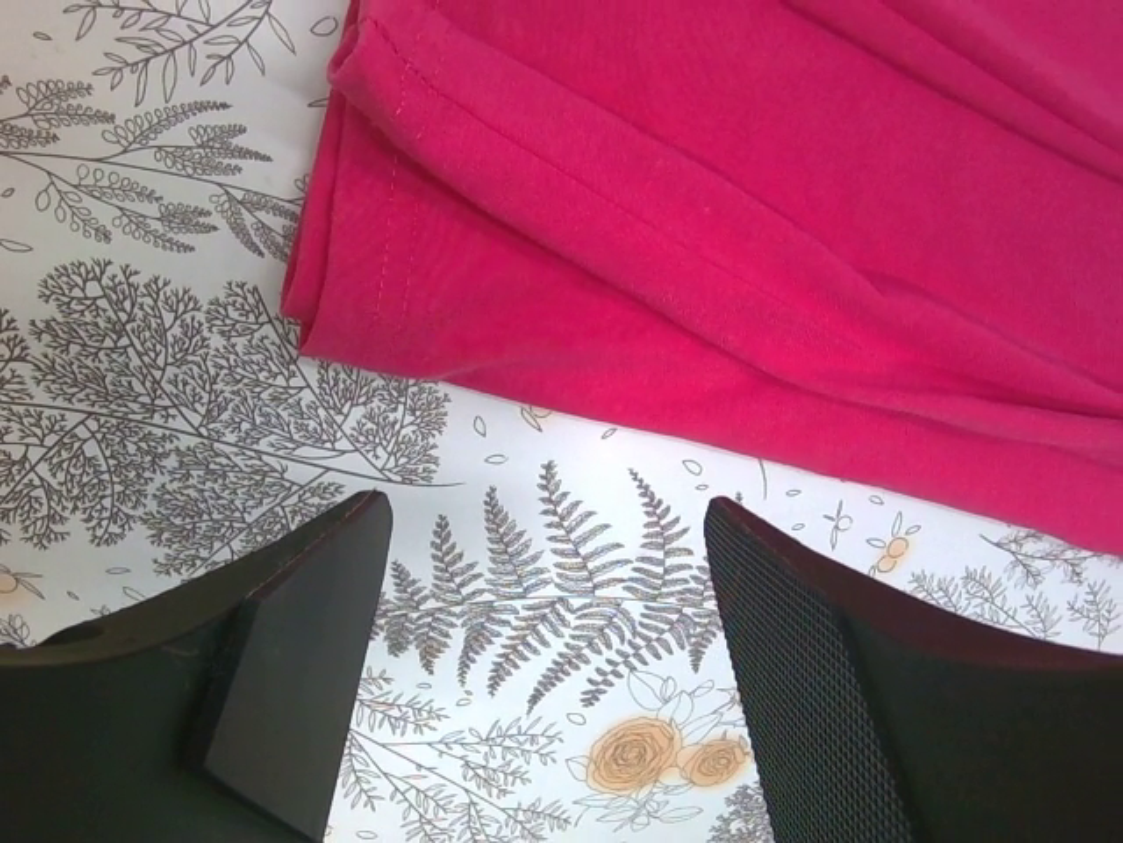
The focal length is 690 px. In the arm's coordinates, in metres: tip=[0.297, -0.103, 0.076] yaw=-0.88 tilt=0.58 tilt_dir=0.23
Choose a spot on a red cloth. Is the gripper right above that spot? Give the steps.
Red cloth: pixel (801, 232)
Spot straight below the gripper: (484, 416)
Error right in the picture ≈ 0.088 m
Error up in the picture ≈ 0.053 m
Picture right, in the arm's axes = (cos(yaw), sin(yaw)) = (cos(-0.88), sin(-0.88)) = (0.637, -0.771)
Picture up, in the arm's axes = (-sin(yaw), cos(yaw)) = (0.771, 0.637)
Move = error right × picture right + error up × picture up = 0.088 × (0.637, -0.771) + 0.053 × (0.771, 0.637) = (0.097, -0.034) m
New position = tip + move = (0.297, -0.103) + (0.097, -0.034) = (0.394, -0.137) m
Length of the move = √(0.097² + (-0.034)²) = 0.103 m
Lined up (within 0.02 m)? 0.103 ≥ 0.02, so no
